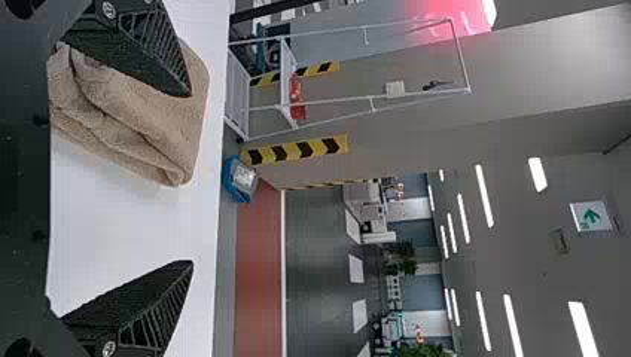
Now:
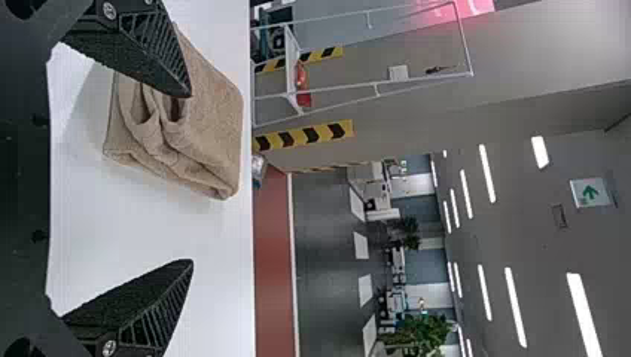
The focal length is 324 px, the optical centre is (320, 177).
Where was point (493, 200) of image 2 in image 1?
[491, 224]
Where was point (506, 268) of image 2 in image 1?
[505, 295]
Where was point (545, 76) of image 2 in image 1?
[543, 94]
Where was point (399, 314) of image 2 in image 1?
[395, 342]
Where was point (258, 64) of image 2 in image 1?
[253, 78]
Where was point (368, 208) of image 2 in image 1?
[364, 231]
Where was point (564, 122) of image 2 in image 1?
[563, 143]
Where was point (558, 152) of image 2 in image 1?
[557, 175]
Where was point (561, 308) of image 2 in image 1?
[564, 339]
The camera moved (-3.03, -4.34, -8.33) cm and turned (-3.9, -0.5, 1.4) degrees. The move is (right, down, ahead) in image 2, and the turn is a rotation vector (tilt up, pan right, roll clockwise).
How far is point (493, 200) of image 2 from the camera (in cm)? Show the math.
Same point in image 1: (491, 224)
Lens distortion: small
Without the rotation = (491, 224) rotated by (3.9, 0.5, -1.4) degrees = (494, 198)
Shift in y = 198 - 200 = -2 px, too small to triangulate
Estimated depth ~ 589.5 cm
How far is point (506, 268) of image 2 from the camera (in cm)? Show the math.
Same point in image 1: (505, 295)
Lens distortion: small
Without the rotation = (505, 295) rotated by (3.9, 0.5, -1.4) degrees = (507, 267)
Shift in x = 507 - 506 = 1 px, too small to triangulate
Estimated depth ~ 561.8 cm
